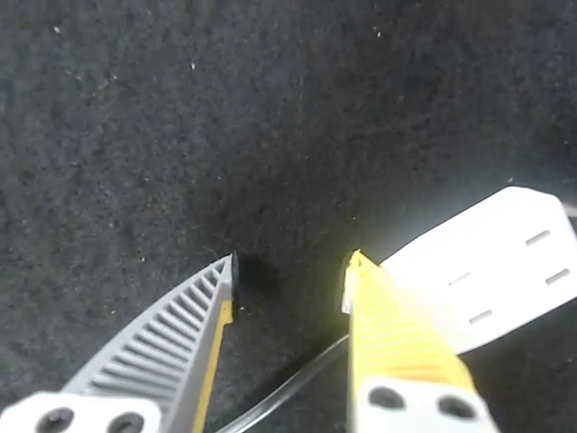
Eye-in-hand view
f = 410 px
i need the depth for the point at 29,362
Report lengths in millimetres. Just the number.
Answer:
120
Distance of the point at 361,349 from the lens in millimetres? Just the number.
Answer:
85
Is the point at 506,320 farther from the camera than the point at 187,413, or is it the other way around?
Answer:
point at 506,320
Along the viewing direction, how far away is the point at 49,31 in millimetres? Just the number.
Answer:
108
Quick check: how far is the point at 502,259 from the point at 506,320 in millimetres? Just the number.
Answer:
18
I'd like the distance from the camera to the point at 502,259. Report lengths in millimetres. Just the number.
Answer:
113
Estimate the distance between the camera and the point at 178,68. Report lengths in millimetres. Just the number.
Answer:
111
